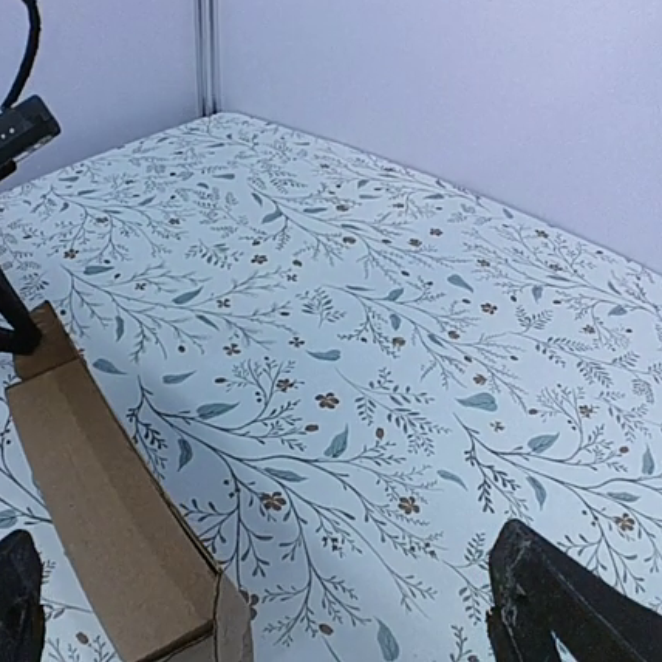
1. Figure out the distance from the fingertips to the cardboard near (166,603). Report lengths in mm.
Straight-line range from the fingertips to the cardboard: 109 mm.
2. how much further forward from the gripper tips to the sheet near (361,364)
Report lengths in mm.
The axial distance from the jaws to the sheet is 293 mm.
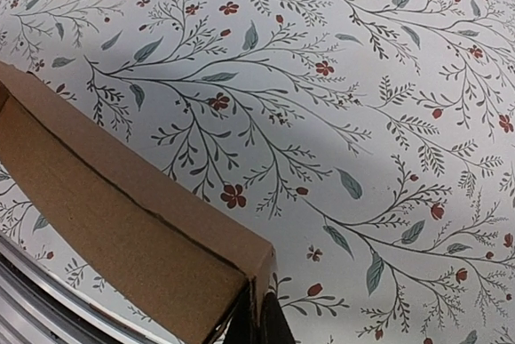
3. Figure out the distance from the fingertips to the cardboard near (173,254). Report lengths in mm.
Straight-line range from the fingertips to the cardboard: 39 mm.
